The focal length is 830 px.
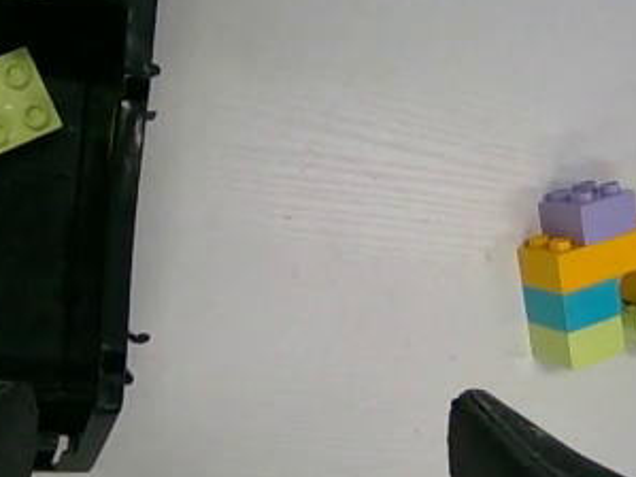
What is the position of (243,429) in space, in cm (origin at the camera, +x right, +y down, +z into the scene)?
(-3.4, 8.6, 36.9)

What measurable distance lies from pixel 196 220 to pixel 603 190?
0.631 feet

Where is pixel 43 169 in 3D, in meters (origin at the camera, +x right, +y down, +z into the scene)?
(-0.108, -0.027, 0.324)

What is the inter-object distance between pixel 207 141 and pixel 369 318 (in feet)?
0.36

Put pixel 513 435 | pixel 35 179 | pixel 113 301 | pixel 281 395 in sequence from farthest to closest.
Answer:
pixel 281 395 > pixel 35 179 > pixel 113 301 > pixel 513 435

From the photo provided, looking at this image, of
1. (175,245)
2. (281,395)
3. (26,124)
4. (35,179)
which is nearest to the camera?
(26,124)

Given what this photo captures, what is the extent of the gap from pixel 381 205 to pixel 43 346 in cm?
16.1

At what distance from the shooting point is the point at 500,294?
0.41 metres

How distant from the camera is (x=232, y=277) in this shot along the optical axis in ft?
1.18

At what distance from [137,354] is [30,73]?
12.2 cm

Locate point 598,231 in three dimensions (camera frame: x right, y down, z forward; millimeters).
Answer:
(129, -3, 394)

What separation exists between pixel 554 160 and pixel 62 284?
0.793ft

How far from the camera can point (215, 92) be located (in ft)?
1.15

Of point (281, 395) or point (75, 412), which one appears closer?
point (75, 412)

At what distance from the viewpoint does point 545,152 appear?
1.363 ft

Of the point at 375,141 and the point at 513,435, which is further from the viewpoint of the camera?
the point at 375,141

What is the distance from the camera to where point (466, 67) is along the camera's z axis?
395mm

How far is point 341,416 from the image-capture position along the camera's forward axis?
387 millimetres

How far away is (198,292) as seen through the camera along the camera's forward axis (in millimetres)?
356

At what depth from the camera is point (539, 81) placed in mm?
411

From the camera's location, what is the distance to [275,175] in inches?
14.33

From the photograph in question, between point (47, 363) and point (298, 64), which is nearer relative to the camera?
point (47, 363)

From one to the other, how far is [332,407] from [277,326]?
4.9 centimetres
